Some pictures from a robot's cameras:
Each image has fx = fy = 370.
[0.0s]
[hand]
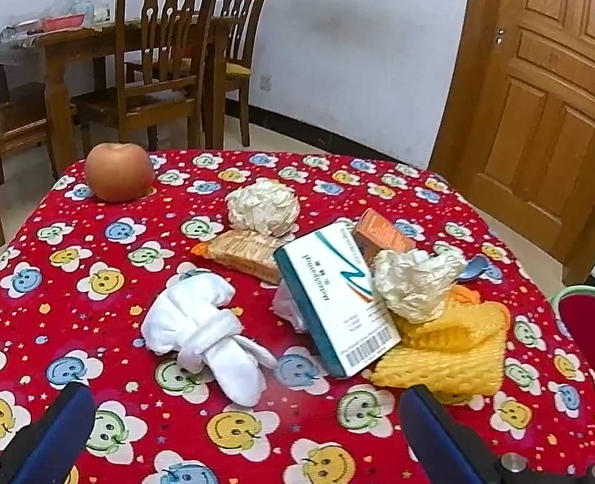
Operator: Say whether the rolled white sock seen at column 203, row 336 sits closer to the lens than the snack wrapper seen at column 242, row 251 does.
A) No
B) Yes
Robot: B) Yes
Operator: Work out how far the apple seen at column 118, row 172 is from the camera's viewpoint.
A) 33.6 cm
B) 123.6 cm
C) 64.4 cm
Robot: A) 33.6 cm
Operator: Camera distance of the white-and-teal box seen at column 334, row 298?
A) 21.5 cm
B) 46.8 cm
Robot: A) 21.5 cm
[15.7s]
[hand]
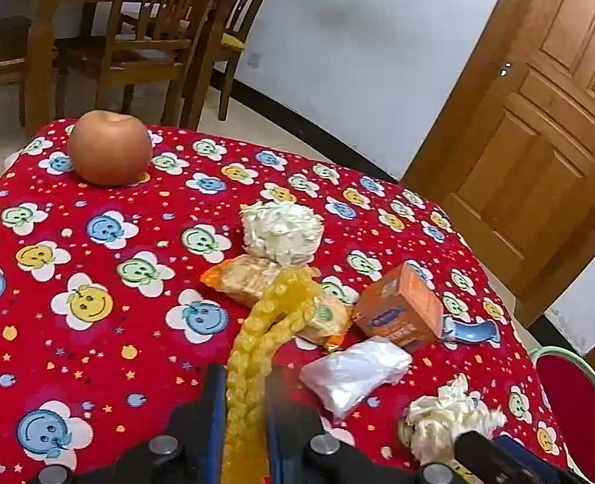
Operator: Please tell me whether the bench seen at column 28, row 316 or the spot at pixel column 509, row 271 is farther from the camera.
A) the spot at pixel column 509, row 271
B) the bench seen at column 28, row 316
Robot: A) the spot at pixel column 509, row 271
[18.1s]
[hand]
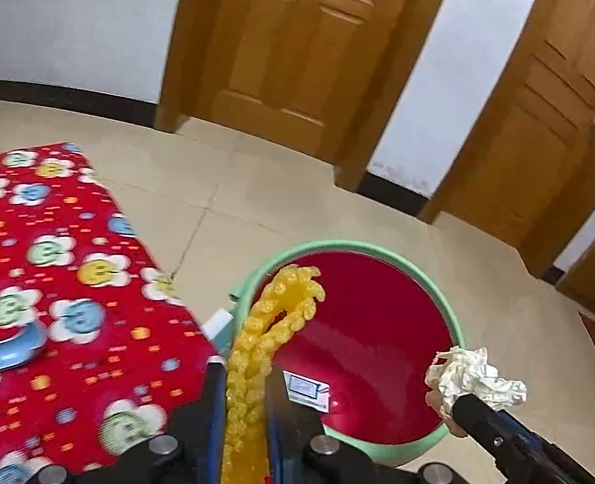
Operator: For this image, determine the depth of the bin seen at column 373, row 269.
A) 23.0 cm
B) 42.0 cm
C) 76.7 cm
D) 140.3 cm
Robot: B) 42.0 cm
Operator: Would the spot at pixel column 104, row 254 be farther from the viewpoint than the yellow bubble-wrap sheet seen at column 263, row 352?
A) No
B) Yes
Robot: B) Yes
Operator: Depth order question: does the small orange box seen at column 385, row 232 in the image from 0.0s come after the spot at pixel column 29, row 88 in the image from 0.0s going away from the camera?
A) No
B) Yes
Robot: A) No
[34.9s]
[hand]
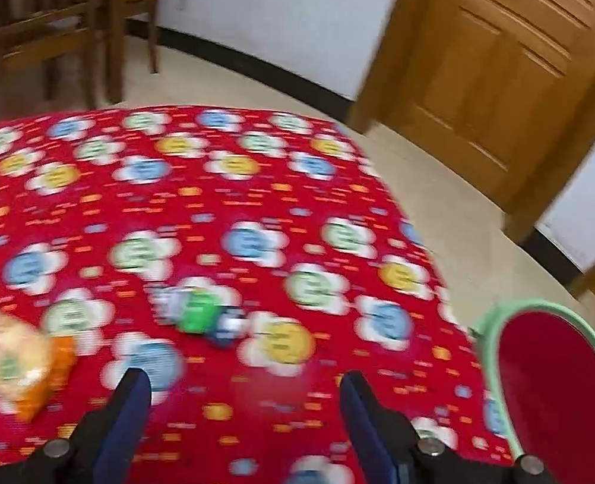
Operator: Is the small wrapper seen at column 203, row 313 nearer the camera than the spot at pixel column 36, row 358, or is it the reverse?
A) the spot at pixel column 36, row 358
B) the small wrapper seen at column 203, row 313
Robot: A) the spot at pixel column 36, row 358
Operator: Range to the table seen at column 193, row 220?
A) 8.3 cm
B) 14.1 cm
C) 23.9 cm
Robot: C) 23.9 cm
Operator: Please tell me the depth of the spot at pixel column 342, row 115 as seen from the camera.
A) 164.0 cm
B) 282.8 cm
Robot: A) 164.0 cm
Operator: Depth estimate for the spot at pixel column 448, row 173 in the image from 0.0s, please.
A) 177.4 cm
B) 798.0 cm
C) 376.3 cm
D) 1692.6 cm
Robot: A) 177.4 cm
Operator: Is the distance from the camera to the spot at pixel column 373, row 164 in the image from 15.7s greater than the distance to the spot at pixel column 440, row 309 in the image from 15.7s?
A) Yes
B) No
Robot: A) Yes
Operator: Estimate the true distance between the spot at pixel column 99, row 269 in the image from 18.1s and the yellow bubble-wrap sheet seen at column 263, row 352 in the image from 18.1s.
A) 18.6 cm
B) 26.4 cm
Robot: A) 18.6 cm
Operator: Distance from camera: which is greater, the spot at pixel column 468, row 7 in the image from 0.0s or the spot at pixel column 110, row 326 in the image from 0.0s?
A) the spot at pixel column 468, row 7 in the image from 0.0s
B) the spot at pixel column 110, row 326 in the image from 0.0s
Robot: A) the spot at pixel column 468, row 7 in the image from 0.0s
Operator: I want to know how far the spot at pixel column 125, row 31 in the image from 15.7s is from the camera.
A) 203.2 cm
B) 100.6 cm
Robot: B) 100.6 cm
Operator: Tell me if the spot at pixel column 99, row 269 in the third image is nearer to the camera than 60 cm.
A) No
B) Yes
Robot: B) Yes
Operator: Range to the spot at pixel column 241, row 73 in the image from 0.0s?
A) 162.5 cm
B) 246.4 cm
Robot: A) 162.5 cm
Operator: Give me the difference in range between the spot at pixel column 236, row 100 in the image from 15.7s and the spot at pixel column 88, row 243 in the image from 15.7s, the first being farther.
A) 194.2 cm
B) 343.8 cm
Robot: A) 194.2 cm
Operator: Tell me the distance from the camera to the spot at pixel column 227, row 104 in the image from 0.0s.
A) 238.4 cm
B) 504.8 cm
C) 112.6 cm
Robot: A) 238.4 cm
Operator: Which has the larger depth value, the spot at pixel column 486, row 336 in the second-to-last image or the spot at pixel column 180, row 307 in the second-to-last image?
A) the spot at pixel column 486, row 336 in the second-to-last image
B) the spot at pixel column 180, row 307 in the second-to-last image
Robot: A) the spot at pixel column 486, row 336 in the second-to-last image
